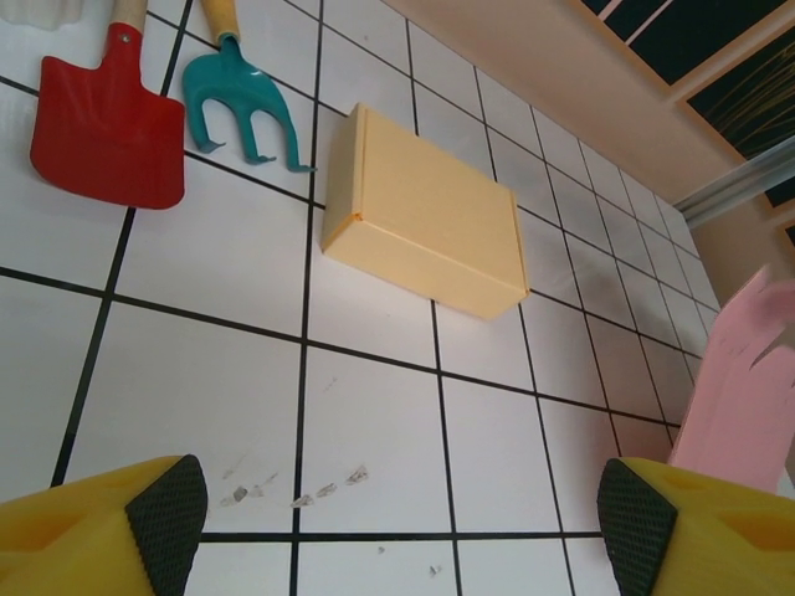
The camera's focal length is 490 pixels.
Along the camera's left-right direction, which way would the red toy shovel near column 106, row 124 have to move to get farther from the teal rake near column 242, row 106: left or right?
Left.
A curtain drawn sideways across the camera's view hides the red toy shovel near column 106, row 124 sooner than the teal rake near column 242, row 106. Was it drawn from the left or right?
Left.
